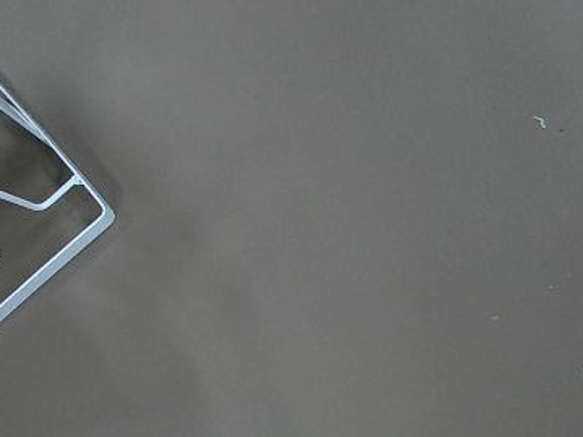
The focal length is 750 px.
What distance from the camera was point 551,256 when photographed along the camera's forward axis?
379mm

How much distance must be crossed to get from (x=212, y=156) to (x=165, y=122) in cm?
3.3

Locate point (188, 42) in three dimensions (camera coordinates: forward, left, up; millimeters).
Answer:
(427, 57, 96)

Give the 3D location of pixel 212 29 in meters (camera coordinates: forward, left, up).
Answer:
(0.427, 0.043, 0.103)

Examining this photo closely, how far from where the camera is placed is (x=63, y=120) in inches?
16.72

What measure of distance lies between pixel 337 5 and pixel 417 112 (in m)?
0.07

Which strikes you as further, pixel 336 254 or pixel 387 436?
pixel 336 254

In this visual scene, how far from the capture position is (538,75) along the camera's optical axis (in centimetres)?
40.2

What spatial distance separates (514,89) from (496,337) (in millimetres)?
131

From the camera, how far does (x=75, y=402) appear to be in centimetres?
38.9

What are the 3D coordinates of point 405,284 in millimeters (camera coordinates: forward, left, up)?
(384, -59, -34)

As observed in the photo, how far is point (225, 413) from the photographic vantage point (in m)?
0.38

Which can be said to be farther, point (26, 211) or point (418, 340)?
point (26, 211)

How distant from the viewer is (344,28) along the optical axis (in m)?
0.42

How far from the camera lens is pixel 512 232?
0.38m

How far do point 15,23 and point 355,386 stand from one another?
27.9cm

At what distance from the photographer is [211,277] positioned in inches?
15.59

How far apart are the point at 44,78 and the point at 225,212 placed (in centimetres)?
13.0

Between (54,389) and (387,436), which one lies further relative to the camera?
(54,389)

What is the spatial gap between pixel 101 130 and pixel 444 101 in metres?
0.19

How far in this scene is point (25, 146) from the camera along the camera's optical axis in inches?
16.56
